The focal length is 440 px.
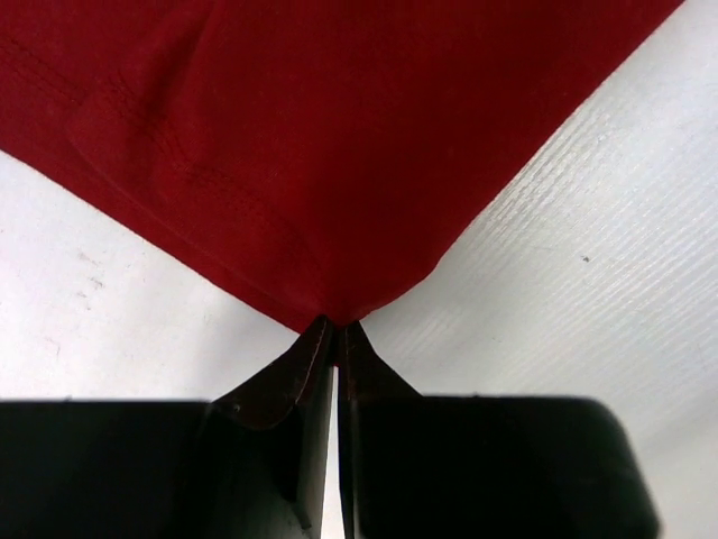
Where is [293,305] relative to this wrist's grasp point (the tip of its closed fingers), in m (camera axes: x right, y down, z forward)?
(-0.016, -0.007, 0.004)

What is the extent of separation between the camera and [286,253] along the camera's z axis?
5.70 inches

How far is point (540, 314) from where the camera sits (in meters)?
0.146

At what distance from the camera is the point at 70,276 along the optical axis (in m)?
0.162

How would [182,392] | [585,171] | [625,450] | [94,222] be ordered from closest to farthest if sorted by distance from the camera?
[625,450], [585,171], [94,222], [182,392]

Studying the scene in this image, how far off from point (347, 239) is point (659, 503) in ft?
0.556

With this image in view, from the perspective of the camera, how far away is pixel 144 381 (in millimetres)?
181

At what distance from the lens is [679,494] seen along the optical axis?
175 millimetres

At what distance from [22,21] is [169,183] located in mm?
57

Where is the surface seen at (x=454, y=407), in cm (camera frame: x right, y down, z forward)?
(0.8, 1.0, 3.4)

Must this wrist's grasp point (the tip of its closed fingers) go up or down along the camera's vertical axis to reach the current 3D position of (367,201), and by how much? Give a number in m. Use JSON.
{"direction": "up", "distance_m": 0.040}

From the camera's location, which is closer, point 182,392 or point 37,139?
point 37,139

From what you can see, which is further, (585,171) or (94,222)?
(94,222)

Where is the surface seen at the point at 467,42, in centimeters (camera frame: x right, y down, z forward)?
(2.9, -5.9, 11.0)

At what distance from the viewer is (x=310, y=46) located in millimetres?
116

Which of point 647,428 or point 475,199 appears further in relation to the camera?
point 647,428

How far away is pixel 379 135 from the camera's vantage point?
0.124 meters

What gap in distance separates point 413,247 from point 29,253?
0.139 m

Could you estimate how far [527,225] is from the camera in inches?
5.23

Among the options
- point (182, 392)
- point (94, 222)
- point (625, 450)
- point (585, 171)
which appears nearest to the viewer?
point (625, 450)

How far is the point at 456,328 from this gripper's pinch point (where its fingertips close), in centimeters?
4.1

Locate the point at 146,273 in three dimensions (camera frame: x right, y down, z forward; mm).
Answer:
(-75, -1, 157)

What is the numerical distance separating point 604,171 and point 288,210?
0.306ft

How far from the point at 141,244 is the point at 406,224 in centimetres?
9.2

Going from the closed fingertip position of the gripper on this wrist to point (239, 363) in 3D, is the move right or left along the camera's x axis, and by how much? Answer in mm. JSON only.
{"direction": "left", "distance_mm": 39}

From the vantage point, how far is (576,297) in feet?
0.464

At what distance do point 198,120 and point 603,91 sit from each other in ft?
0.370
